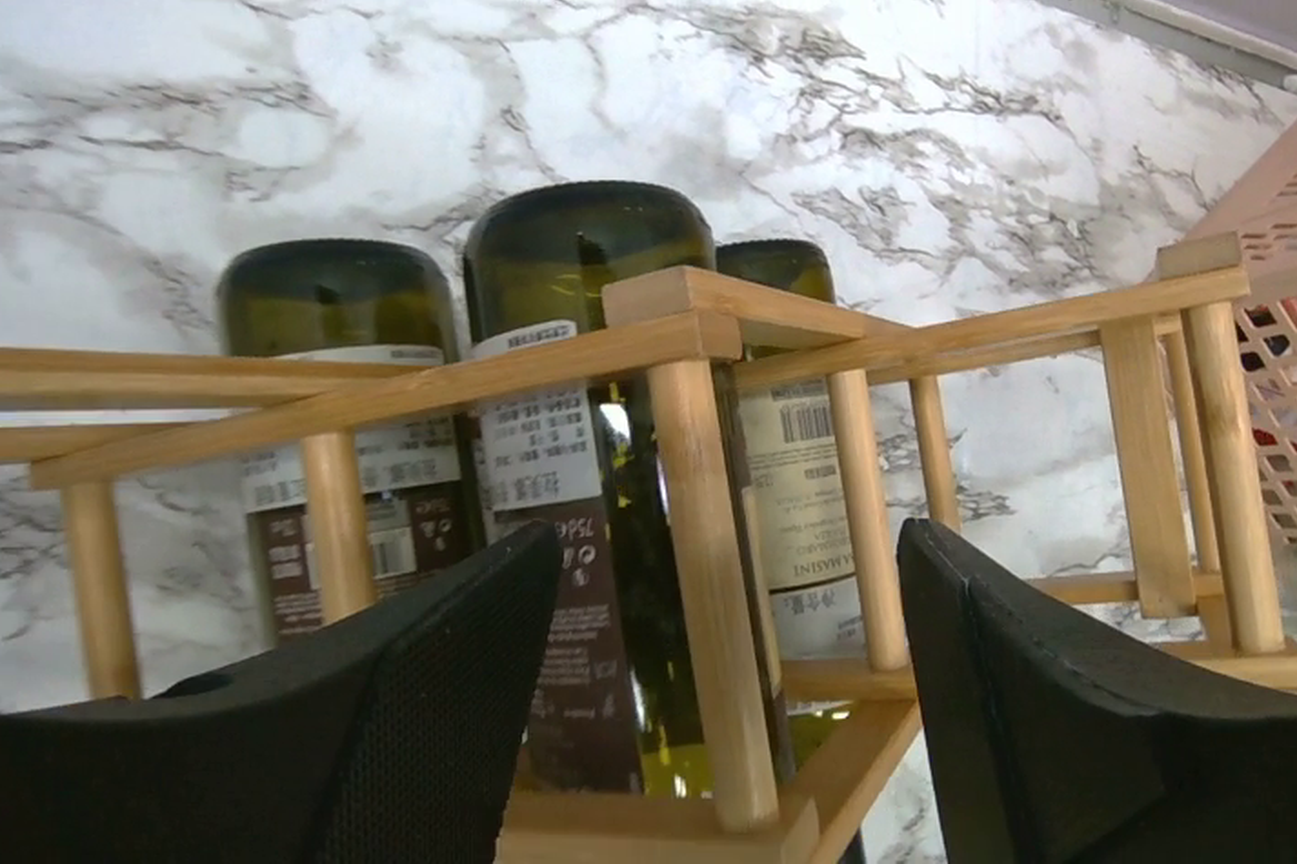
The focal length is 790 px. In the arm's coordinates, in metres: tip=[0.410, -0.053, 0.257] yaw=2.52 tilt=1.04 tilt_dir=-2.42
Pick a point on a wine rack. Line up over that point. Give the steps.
Wine rack: pixel (686, 313)
Spot straight below the gripper: (714, 536)
Gap right in the picture ≈ -0.008 m
Gap up in the picture ≈ 0.042 m
Picture right, in the arm's axes = (cos(yaw), sin(yaw)) = (cos(2.52), sin(2.52)) = (-0.813, 0.582)
Picture up, in the arm's axes = (-sin(yaw), cos(yaw)) = (-0.582, -0.813)
Move = gap right · picture right + gap up · picture up = -0.008 · (-0.813, 0.582) + 0.042 · (-0.582, -0.813) = (-0.018, -0.039) m
Goal = tip + move = (0.410, -0.053) + (-0.018, -0.039) = (0.392, -0.092) m
Distance to move = √((-0.018)² + (-0.039)²) = 0.043 m
Lined up already (within 0.02 m)? 0.043 ≥ 0.02, so no
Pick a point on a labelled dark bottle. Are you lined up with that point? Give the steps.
Labelled dark bottle: pixel (788, 419)
Spot straight below the gripper: (714, 536)
Gap right in the picture ≈ 0.066 m
Gap up in the picture ≈ 0.042 m
Picture right, in the arm's axes = (cos(yaw), sin(yaw)) = (cos(2.52), sin(2.52)) = (-0.813, 0.582)
Picture up, in the arm's axes = (-sin(yaw), cos(yaw)) = (-0.582, -0.813)
Move = gap right · picture right + gap up · picture up = 0.066 · (-0.813, 0.582) + 0.042 · (-0.582, -0.813) = (-0.078, 0.004) m
Goal = tip + move = (0.410, -0.053) + (-0.078, 0.004) = (0.332, -0.049) m
Distance to move = √((-0.078)² + 0.004²) = 0.078 m
Lined up (within 0.02 m)? 0.078 ≥ 0.02, so no
